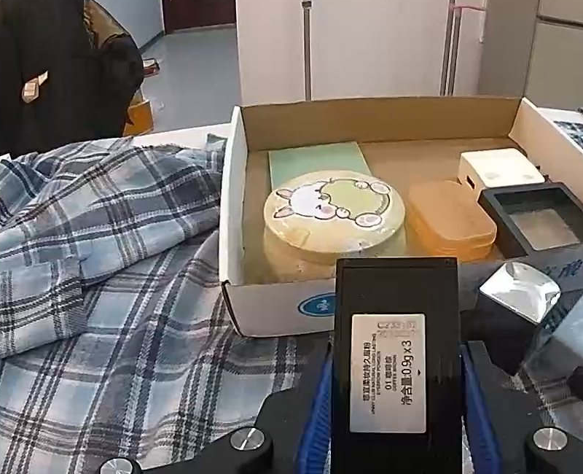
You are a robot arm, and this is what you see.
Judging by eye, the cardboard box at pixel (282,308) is 19.9 centimeters from the camera.
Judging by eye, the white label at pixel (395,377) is 10.4 centimeters from the camera.
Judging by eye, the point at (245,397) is 19.1 centimeters from the camera.
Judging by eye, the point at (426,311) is 11.0 centimeters from the camera.
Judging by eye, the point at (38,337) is 21.5 centimeters from the camera.
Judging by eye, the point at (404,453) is 9.4 centimeters from the camera.
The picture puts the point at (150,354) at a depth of 20.9 centimeters.
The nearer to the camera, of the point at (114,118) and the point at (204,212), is the point at (204,212).
